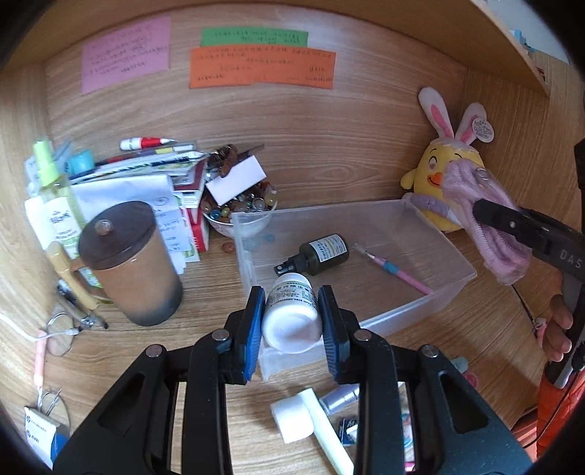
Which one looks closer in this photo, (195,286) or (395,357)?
(395,357)

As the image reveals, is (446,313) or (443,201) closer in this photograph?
(446,313)

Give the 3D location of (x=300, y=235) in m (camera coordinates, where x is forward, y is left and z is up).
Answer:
(0.290, -0.010, 0.001)

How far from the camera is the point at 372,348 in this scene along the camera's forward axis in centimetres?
6.8

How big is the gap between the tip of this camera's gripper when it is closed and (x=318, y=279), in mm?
150

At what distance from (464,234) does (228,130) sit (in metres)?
0.495

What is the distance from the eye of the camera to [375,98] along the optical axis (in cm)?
30.8

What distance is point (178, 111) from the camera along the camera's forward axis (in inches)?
9.82

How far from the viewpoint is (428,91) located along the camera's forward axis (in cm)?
29.0

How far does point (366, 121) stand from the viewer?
33.4cm

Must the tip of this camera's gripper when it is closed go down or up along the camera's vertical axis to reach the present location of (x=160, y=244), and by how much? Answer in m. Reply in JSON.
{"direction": "up", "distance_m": 0.027}

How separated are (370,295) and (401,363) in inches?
8.26

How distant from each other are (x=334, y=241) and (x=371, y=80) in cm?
27.2

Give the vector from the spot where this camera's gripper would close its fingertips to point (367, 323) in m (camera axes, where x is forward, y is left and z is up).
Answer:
(0.024, -0.057, -0.031)

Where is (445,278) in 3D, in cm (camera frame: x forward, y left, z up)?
(24.7, -20.5, -5.6)

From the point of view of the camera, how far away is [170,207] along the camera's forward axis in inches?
8.61

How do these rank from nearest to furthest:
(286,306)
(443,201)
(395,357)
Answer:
(395,357), (286,306), (443,201)

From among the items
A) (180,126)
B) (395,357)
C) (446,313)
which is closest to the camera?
(395,357)

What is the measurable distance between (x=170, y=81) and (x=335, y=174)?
311 mm

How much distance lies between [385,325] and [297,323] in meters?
0.116

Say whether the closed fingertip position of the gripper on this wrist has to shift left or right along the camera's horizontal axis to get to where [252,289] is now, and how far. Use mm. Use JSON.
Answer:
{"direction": "left", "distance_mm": 20}

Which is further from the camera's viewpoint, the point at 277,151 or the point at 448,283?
the point at 277,151

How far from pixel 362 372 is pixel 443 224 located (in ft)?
1.222

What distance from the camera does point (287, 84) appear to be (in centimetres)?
26.8

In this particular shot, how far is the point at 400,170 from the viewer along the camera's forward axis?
41.9 cm

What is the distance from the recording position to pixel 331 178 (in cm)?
38.9

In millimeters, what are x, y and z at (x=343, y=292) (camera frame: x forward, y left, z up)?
(264, -62, -68)
